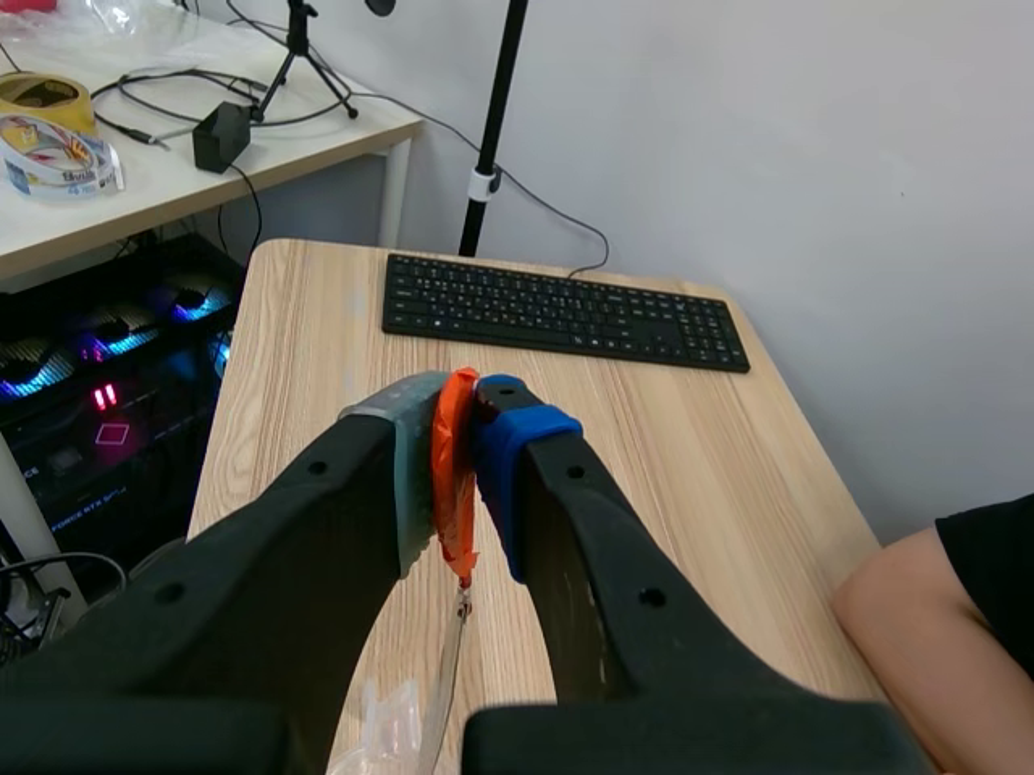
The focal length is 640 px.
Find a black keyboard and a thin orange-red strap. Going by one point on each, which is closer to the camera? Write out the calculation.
Black keyboard: pixel (566, 309), depth ≈ 70.4 cm
Thin orange-red strap: pixel (454, 486), depth ≈ 11.8 cm
Depths: 11.8 < 70.4
Closer to the camera: thin orange-red strap
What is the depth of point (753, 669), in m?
0.06
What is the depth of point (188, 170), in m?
0.72
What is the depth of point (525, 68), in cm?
83.4
